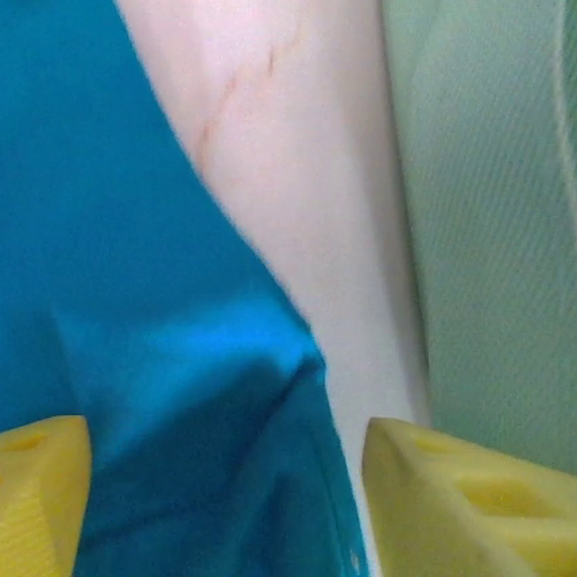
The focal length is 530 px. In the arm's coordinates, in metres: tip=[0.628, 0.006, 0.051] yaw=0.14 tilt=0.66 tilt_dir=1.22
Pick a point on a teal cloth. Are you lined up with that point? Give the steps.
Teal cloth: pixel (14, 254)
Where the gripper would land if lowered vertically: (195, 421)
Gap right in the picture ≈ -0.038 m
Gap up in the picture ≈ 0.035 m
Picture right, in the arm's axes = (cos(yaw), sin(yaw)) = (cos(0.14), sin(0.14)) = (0.990, 0.140)
Picture up, in the arm's axes = (-sin(yaw), cos(yaw)) = (-0.140, 0.990)
Move = gap right × picture right + gap up × picture up = -0.038 × (0.990, 0.140) + 0.035 × (-0.140, 0.990) = (-0.043, 0.029) m
Goal = tip + move = (0.628, 0.006) + (-0.043, 0.029) = (0.585, 0.035) m
Distance to move = √((-0.043)² + 0.029²) = 0.052 m
Lined up (within 0.02 m)? 0.052 ≥ 0.02, so no
